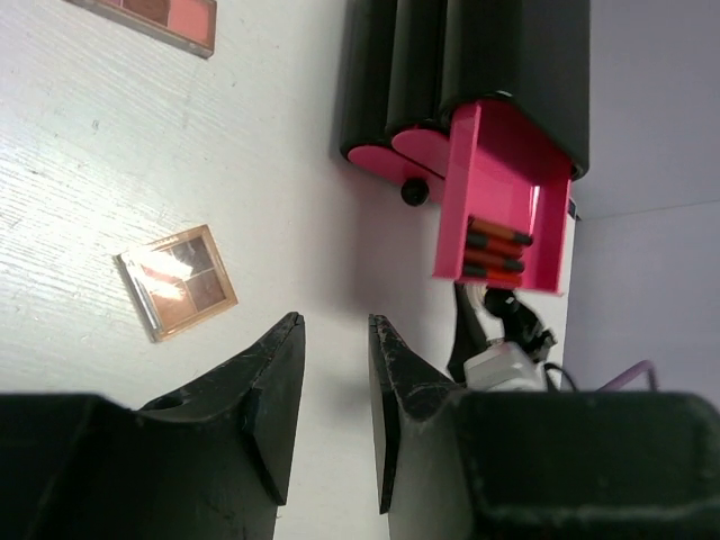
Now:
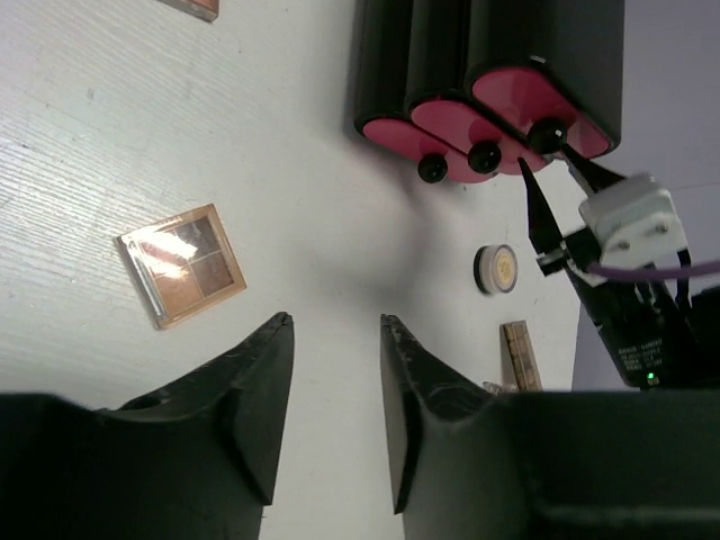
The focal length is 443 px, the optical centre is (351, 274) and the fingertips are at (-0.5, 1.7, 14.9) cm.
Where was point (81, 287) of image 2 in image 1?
[83, 302]
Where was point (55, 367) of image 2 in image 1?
[57, 376]
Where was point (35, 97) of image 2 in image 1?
[45, 128]
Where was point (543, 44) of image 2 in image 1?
[509, 79]
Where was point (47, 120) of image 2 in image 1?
[56, 149]
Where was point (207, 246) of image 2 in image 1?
[200, 264]
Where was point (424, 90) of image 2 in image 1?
[403, 119]
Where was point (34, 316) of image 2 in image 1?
[38, 329]
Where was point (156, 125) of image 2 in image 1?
[156, 152]
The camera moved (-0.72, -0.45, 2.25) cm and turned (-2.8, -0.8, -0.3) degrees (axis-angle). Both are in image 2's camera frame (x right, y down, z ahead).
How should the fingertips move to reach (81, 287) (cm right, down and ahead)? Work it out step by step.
Match in image 1: (83, 302)
Lens distortion: small, but the point shifts too little to triangulate reliably
Depth by eye: about 26.8 cm
Right of the camera: about -16.5 cm
Down from the camera: about 0.8 cm
From the fingertips = (right, down, depth) - fingertips = (-16.5, 0.8, 26.8) - (-0.5, 1.7, 14.9) = (-16.0, -0.9, 11.9) cm
Between the fingers? no
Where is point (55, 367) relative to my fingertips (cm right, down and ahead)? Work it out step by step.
Match in image 1: (57, 376)
Lens distortion: small, but the point shifts too little to triangulate reliably
Depth by eye: about 25.8 cm
Right of the camera: about -17.5 cm
Down from the camera: about 5.5 cm
From the fingertips = (right, down, depth) - fingertips = (-17.5, 5.5, 25.8) - (-0.5, 1.7, 14.9) = (-17.0, 3.8, 10.9) cm
Between the fingers? no
